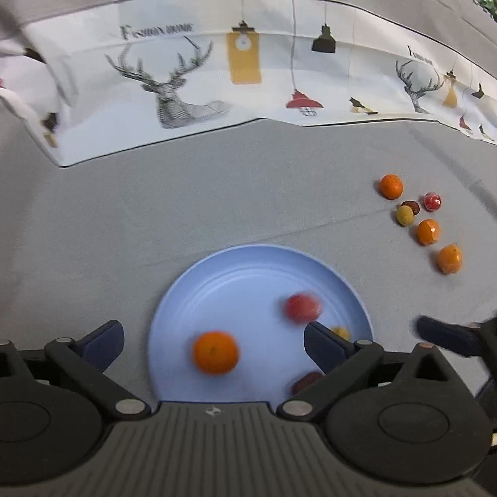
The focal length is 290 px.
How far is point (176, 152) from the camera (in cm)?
38.4
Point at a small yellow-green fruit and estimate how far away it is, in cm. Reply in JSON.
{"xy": [405, 216], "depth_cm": 31.9}
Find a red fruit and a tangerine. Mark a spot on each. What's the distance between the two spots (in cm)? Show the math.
Red fruit: at (301, 307), depth ≈ 24.9 cm
Tangerine: at (214, 351), depth ≈ 21.1 cm
Difference across the image ≈ 8.3 cm
Depth difference = 24.9 - 21.1 = 3.8 cm
Straight-line distance = √(difference across the image² + depth difference²) = √(8.3² + 3.8²) = 9.1 cm
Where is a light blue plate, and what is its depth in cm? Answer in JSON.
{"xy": [235, 290], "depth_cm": 26.4}
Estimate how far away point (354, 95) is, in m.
0.490
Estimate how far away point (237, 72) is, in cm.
45.0
